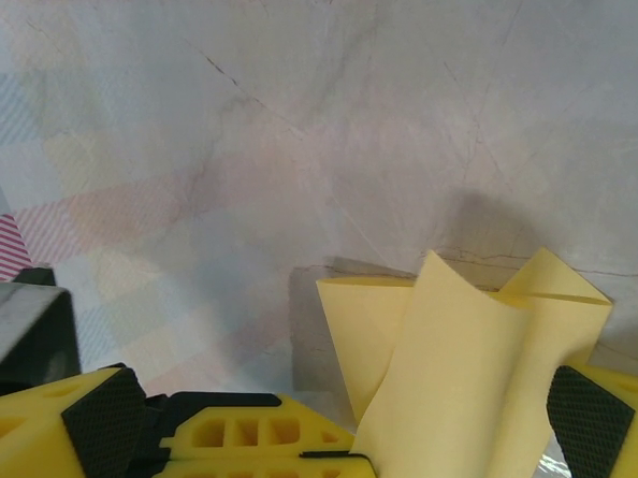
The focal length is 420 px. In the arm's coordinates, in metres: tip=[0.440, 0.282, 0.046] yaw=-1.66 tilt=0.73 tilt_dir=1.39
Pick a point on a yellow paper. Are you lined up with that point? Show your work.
Yellow paper: pixel (363, 307)
Spot straight below the gripper: (404, 339)
Error right in the picture: about -0.017 m
Error up in the picture: about 0.000 m
Picture right, in the arm's axes = (cos(yaw), sin(yaw)) = (cos(-1.66), sin(-1.66)) = (-0.089, -0.996)
Picture up, in the arm's axes = (-sin(yaw), cos(yaw)) = (0.996, -0.089)
Move = error right * picture right + error up * picture up = -0.017 * (-0.089, -0.996) + 0.000 * (0.996, -0.089) = (0.002, 0.017) m
New position = tip + move = (0.440, 0.282) + (0.002, 0.017) = (0.442, 0.299) m
Length of the move = sqrt(0.002^2 + 0.017^2) = 0.017 m
Lined up (within 0.02 m)? 0.017 < 0.02, so yes
